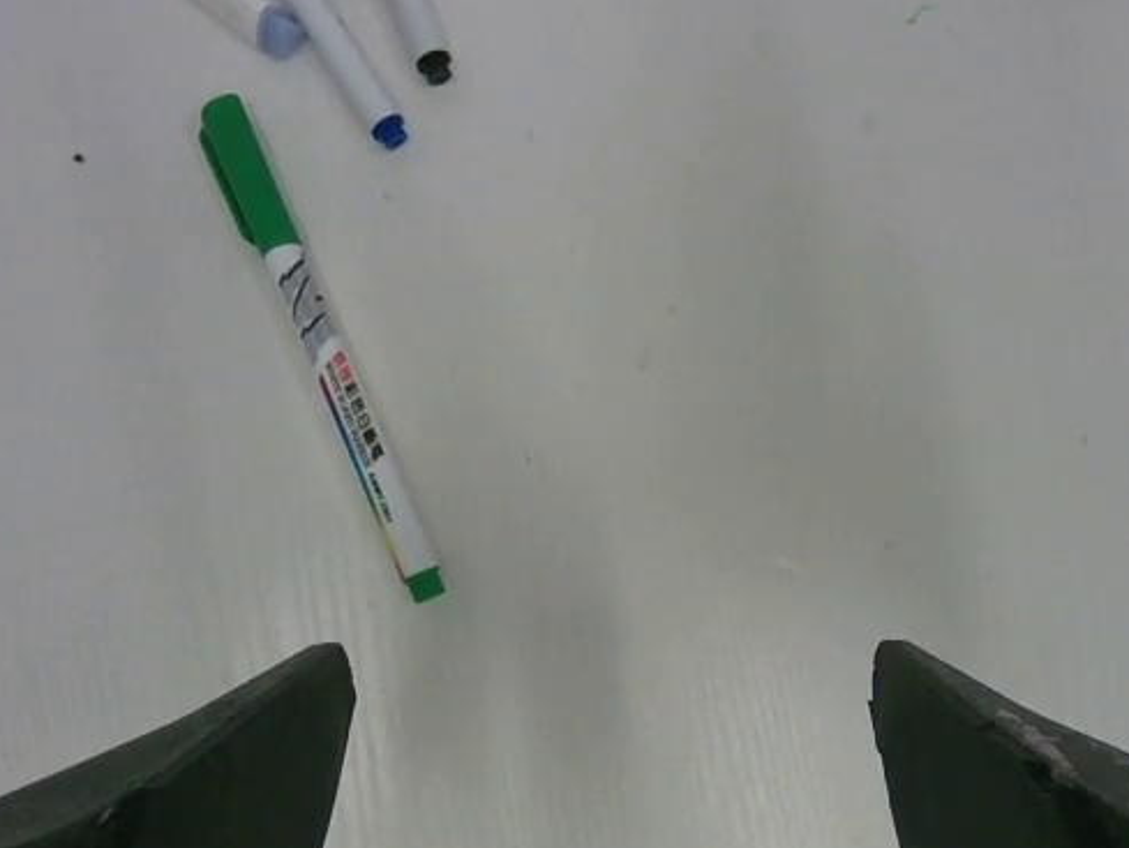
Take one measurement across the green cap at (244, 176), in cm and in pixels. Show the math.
True span ≈ 4.0 cm
Endpoints: (212, 101), (275, 247)
Span in pixels = √((275 - 212)² + (247 - 101)²) = 159 px
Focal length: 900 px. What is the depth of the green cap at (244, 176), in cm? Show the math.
Distance from the camera = focal length · true span / span in pixels = 900 · 4.0 / 159 = 22.6 cm
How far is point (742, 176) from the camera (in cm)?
25.7
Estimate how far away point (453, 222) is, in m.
0.246
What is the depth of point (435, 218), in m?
0.245
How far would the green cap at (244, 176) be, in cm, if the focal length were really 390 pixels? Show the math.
Distance from the camera = focal length · true span / span in pixels = 390 · 4.0 / 159 = 9.8 cm
